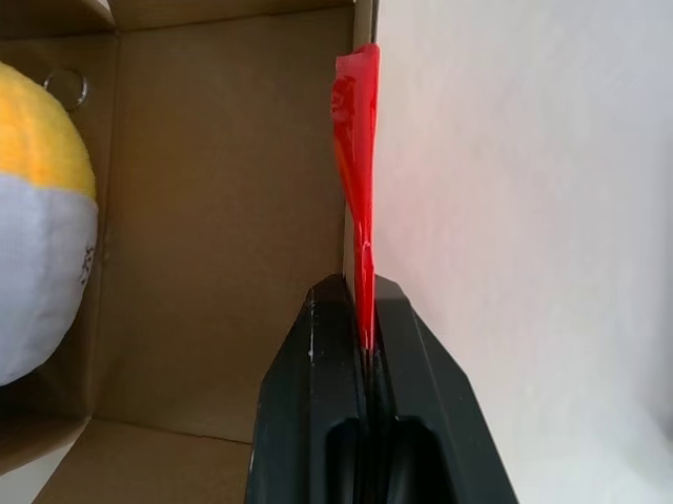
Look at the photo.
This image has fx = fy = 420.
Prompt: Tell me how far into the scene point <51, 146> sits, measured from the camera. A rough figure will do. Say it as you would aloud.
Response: one hundred twenty-three millimetres

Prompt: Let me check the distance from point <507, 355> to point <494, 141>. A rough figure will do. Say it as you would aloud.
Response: sixty-six millimetres

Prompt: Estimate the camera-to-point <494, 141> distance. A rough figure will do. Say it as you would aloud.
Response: one hundred twenty-eight millimetres

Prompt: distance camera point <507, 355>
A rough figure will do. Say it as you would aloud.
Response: one hundred twenty-two millimetres

